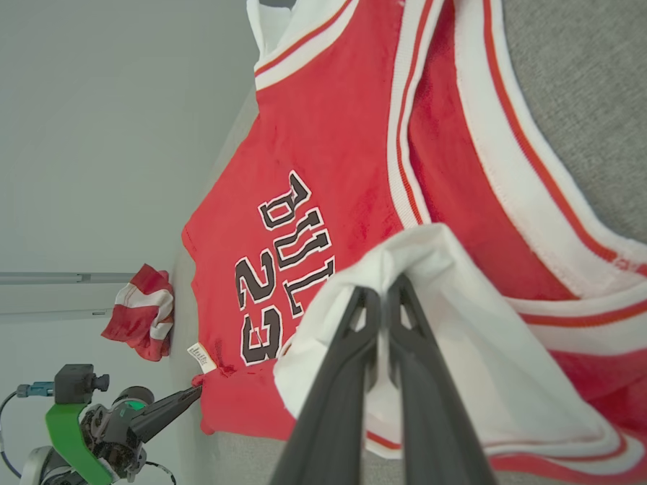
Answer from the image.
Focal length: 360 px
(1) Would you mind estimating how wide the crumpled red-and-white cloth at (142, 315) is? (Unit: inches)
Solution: About 3.7 in.
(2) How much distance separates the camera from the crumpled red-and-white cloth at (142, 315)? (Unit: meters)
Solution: About 0.539 m.
